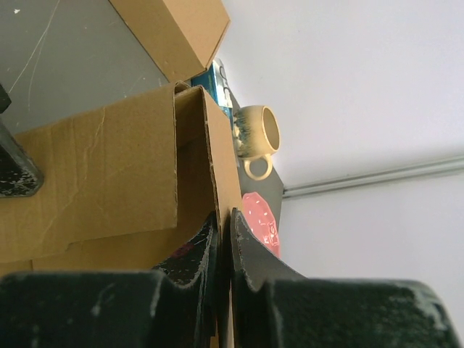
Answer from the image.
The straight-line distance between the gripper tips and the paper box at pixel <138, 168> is 2.1 inches.
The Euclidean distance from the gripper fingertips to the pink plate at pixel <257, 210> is 17.1 inches.
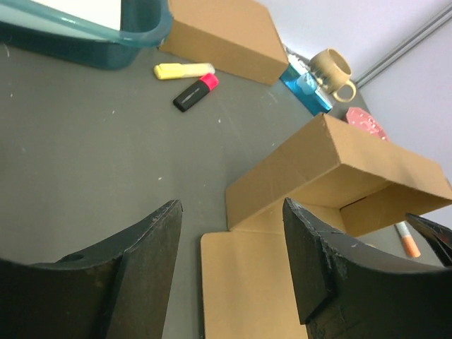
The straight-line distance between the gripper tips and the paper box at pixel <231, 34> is 16.7 inches.
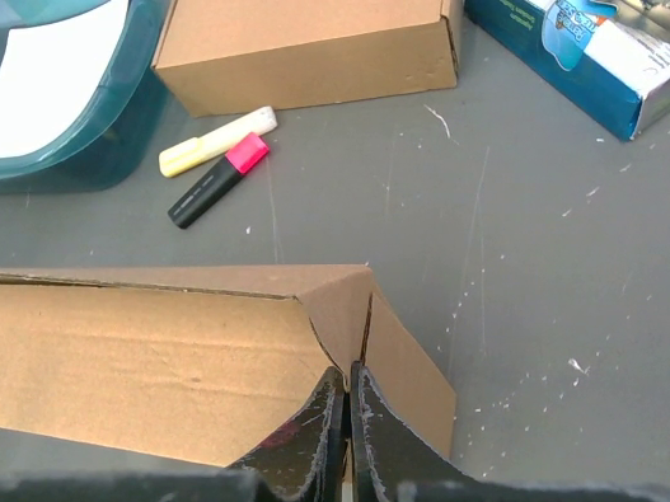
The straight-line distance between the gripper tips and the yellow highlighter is 14.7 inches.
